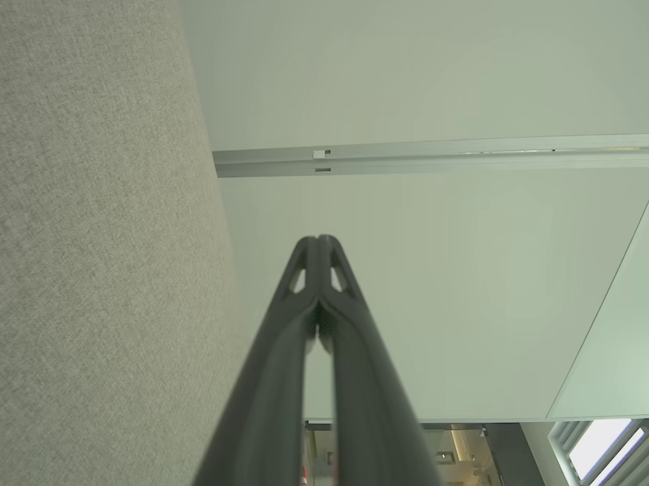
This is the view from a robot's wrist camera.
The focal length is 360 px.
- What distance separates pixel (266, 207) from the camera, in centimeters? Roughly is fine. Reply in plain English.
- The camera sees pixel (266, 207) at a depth of 84cm.
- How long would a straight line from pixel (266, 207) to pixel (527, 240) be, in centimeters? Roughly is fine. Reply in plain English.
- The distance from pixel (266, 207) to pixel (527, 240) is 63cm.
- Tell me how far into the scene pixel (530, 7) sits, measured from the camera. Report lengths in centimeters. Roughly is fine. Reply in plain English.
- The distance from the camera to pixel (530, 7) is 59cm.
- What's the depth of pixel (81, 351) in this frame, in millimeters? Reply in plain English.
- The range from the camera to pixel (81, 351) is 194mm.
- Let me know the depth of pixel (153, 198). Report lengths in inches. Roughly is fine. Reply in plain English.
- From the viewpoint of this photo, pixel (153, 198) is 11in away.
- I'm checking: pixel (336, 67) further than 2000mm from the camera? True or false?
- false
